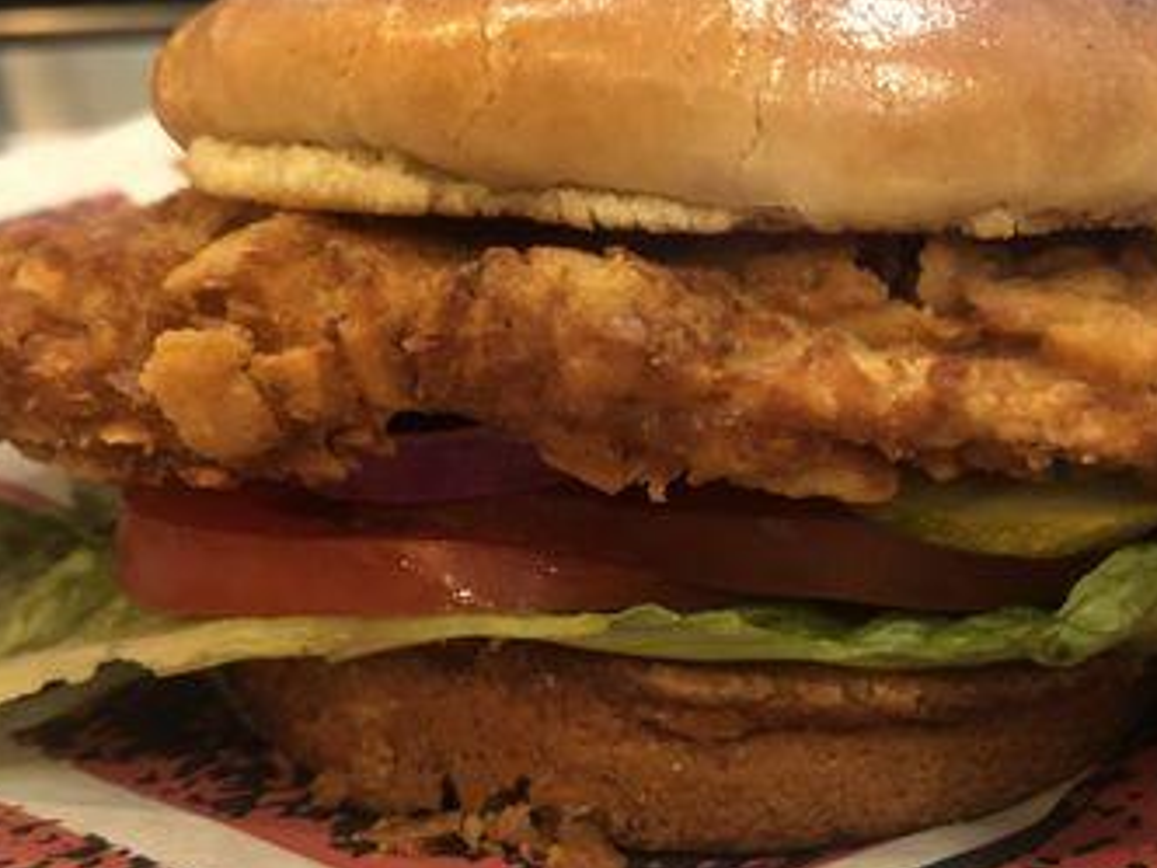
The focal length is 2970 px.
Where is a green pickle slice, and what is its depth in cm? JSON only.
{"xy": [1022, 514], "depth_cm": 27.8}
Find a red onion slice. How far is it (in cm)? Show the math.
Pixel: (447, 468)
Edges: (325, 489), (566, 475)
Apparent size = √((566 - 325)² + (489 - 475)²) = 241 px
Actual size ≈ 2.4 cm
Depth = focal length · actual size / apparent size = 2970 · 2.4 / 241 = 29.6 cm
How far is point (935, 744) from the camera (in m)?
0.296
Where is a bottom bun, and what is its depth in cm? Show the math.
Pixel: (684, 740)
Edges: (252, 719), (1109, 747)
Apparent size = √((1109 - 252)² + (747 - 719)²) = 857 px
Actual size ≈ 8.6 cm
Depth = focal length · actual size / apparent size = 2970 · 8.6 / 857 = 29.8 cm
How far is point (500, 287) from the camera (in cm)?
27.3
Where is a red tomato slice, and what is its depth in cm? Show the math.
Pixel: (545, 552)
Edges: (120, 545), (1082, 566)
Apparent size = √((1082 - 120)² + (566 - 545)²) = 962 px
Actual size ≈ 9.5 cm
Depth = focal length · actual size / apparent size = 2970 · 9.5 / 962 = 29.3 cm
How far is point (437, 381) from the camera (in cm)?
27.7
